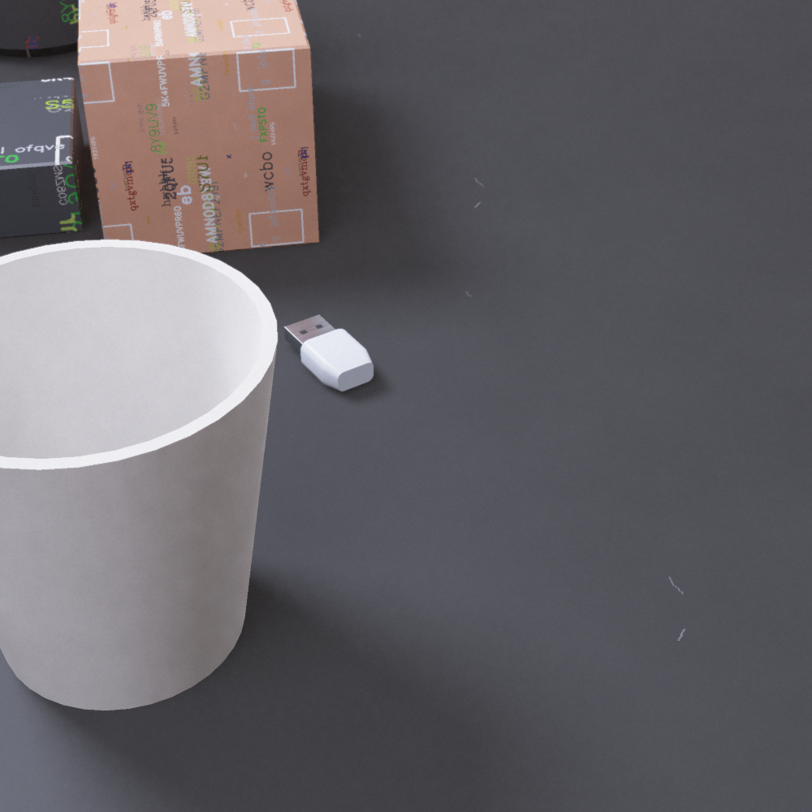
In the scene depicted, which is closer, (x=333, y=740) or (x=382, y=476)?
(x=333, y=740)

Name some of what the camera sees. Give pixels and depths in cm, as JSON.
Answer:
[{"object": "plug", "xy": [330, 353], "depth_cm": 40.4}]

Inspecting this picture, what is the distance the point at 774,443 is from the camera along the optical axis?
385 mm

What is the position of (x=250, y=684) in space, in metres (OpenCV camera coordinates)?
(-0.034, 0.062, 0.318)

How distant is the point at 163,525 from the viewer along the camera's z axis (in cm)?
27.5

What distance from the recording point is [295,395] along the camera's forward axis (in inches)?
15.88

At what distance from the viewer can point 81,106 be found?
1.806ft

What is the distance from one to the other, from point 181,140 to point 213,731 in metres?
0.201

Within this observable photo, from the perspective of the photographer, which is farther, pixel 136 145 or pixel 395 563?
pixel 136 145

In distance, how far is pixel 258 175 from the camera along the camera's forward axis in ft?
1.477

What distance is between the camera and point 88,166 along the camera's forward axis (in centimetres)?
51.2

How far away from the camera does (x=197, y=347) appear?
32.2cm

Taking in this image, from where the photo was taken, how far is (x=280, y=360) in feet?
1.366

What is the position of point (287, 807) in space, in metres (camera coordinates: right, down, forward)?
(-0.024, 0.081, 0.292)

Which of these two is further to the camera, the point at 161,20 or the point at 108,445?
the point at 161,20

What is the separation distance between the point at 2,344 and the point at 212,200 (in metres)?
0.147

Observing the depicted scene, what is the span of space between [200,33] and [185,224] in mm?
59
